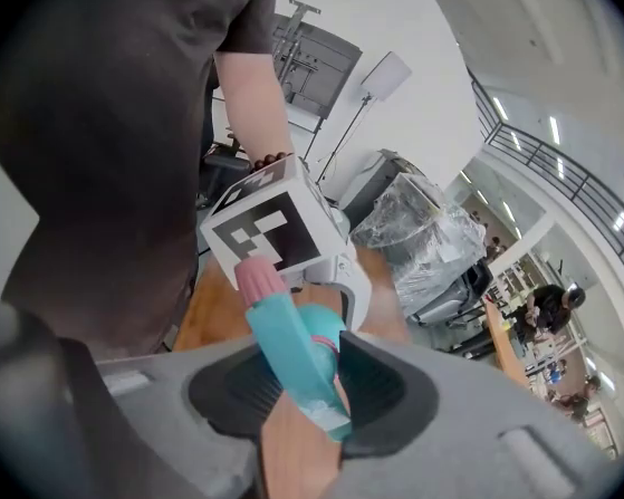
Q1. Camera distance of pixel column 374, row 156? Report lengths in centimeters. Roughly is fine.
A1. 151cm

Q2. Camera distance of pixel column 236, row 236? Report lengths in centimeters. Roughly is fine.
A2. 10cm

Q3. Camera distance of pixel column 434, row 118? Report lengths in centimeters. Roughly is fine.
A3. 133cm

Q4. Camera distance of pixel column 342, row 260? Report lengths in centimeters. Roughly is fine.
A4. 15cm

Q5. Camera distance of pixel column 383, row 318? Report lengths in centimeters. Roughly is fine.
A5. 45cm

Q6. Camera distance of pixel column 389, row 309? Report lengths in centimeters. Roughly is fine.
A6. 48cm

